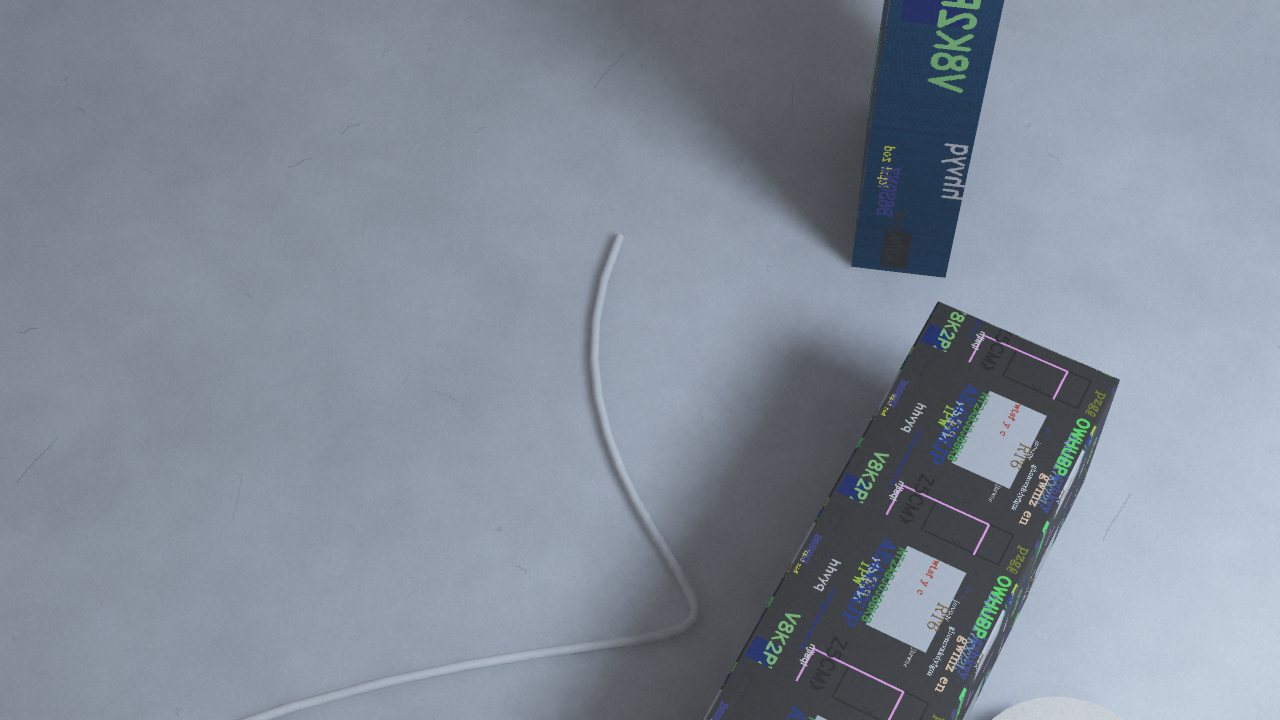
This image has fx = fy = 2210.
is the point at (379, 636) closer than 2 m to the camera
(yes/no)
Yes
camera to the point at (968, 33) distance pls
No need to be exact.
~0.71 m
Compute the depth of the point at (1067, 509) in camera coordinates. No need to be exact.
~0.75 m
